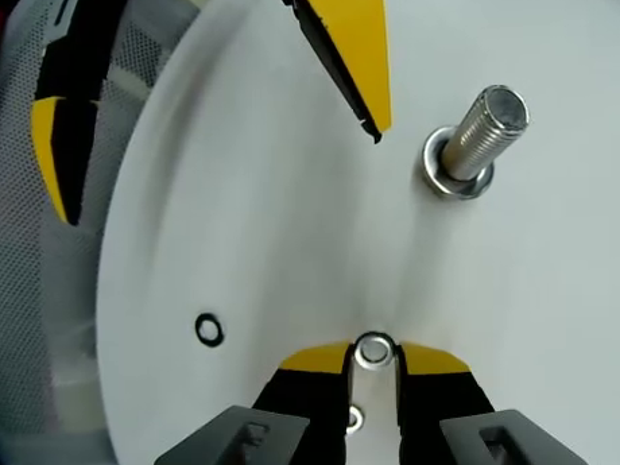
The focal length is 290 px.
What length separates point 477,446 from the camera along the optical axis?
4.1 cm

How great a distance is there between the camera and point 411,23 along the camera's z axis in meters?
0.147

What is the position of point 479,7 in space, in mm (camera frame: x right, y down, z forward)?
(120, -175, 140)

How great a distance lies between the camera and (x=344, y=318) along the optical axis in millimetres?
133

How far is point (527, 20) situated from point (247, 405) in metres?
0.336

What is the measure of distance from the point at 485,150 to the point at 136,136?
0.705 feet

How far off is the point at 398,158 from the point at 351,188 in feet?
0.095

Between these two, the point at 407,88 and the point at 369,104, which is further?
the point at 407,88

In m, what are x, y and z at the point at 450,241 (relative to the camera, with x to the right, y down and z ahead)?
(0.068, 0.005, 0.127)

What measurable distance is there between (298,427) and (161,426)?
0.156m

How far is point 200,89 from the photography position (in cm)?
16.8

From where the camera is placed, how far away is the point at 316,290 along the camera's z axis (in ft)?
0.449

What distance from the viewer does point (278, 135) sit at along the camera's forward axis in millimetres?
151

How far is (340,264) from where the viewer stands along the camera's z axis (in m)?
0.136

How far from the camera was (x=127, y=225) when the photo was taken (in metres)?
0.165

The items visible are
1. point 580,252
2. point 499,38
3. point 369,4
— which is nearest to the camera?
point 369,4

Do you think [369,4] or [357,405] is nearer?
[369,4]

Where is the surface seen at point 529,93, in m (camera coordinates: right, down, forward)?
(0.135, -0.089, 0.126)

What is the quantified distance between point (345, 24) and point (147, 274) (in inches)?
6.57

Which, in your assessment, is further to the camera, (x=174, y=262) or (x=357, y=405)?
(x=174, y=262)

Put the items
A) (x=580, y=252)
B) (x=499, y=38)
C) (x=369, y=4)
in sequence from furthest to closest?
(x=499, y=38)
(x=580, y=252)
(x=369, y=4)

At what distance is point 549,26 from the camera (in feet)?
0.415

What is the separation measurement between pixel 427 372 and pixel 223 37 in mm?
238
